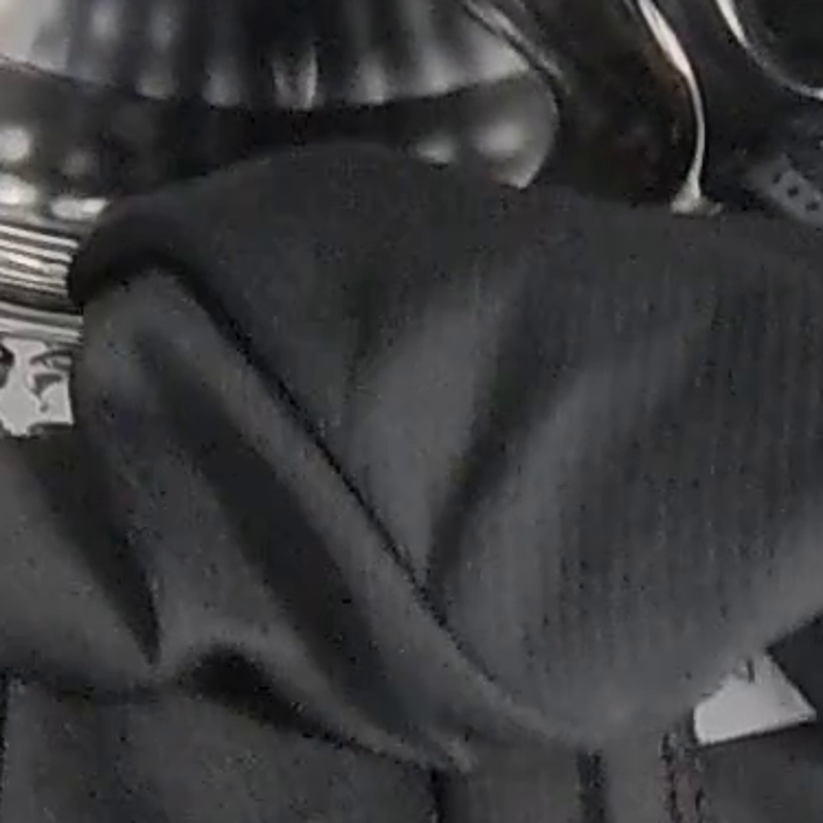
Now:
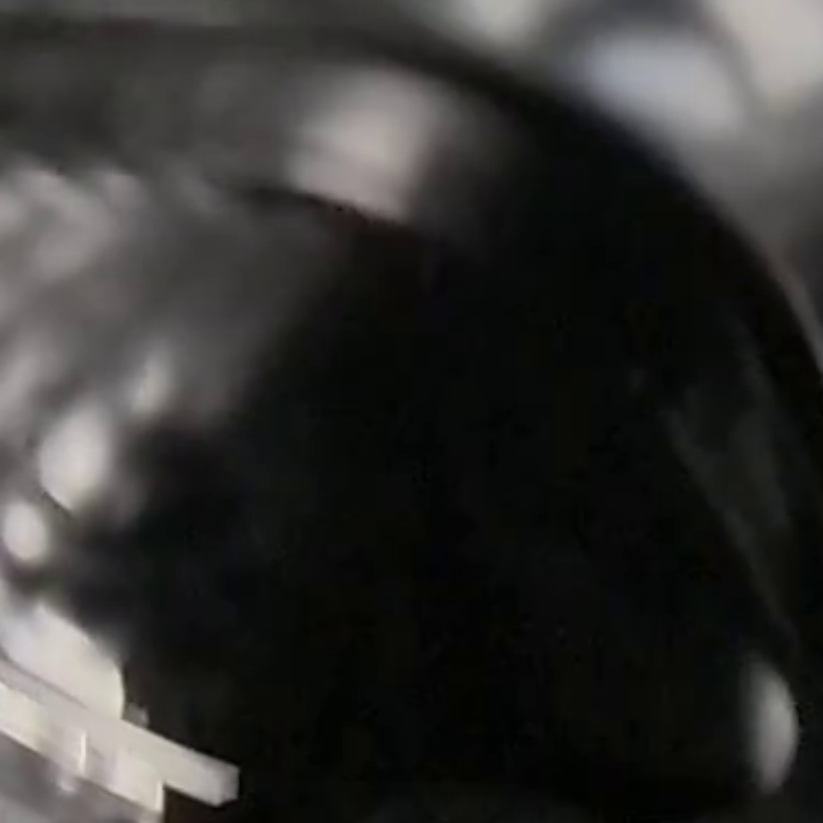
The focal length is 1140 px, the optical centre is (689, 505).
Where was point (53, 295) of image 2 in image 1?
out of view
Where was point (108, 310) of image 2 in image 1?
out of view
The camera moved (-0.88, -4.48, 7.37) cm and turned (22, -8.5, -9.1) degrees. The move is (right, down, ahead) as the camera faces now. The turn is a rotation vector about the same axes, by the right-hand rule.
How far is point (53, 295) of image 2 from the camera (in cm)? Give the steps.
Match in image 1: out of view, so can't triangulate
Estimated depth ≈ 21.4 cm
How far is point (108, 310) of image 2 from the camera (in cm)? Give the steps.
Match in image 1: out of view, so can't triangulate
Estimated depth ≈ 21.9 cm
